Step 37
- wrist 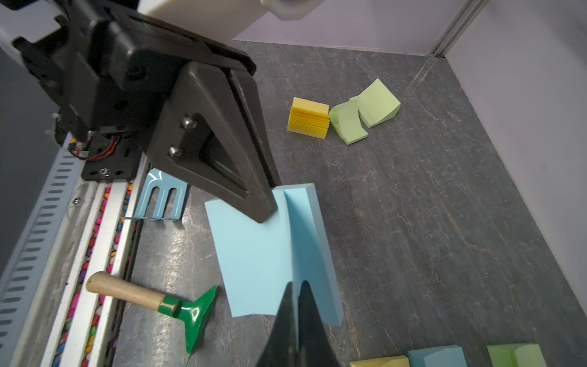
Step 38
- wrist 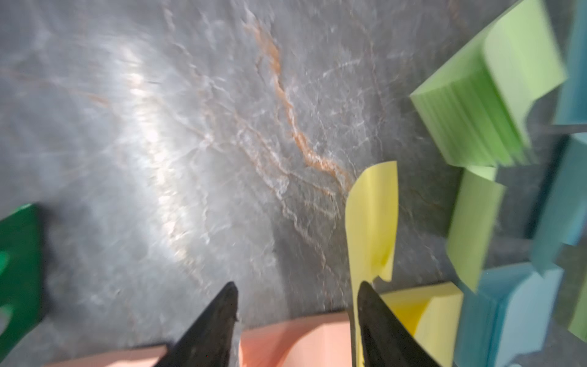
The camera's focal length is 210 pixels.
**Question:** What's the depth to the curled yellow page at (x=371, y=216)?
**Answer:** 5.3 inches

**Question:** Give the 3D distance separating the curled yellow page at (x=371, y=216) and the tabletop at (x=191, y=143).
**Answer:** 4.6 inches

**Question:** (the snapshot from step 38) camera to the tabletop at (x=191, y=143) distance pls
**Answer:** 4.3 inches

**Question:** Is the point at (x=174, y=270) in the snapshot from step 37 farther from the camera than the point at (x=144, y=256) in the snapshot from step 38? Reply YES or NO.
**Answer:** YES

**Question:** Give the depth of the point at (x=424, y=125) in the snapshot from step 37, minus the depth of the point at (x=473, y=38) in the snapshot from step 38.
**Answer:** 13.9 inches

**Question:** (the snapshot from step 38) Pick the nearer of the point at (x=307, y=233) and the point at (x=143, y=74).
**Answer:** the point at (x=143, y=74)

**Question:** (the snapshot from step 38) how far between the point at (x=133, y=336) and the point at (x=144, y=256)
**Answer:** 2.2 inches

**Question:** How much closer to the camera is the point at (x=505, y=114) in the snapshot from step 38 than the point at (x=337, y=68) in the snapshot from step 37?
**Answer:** 16.1 inches

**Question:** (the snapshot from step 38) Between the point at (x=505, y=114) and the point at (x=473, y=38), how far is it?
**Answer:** 2.0 inches

